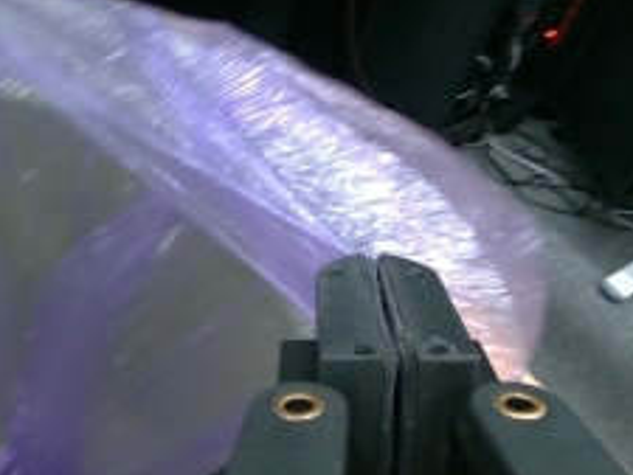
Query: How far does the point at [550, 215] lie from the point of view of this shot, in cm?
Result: The depth is 172.9 cm.
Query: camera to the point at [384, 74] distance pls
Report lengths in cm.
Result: 159.0 cm or so.
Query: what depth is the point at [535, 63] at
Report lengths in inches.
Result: That's 74.6 in.
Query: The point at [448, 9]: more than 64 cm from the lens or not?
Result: Yes.
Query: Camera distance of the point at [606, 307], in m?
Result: I'd estimate 1.514 m.
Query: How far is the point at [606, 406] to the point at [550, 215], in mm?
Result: 614 mm or so.
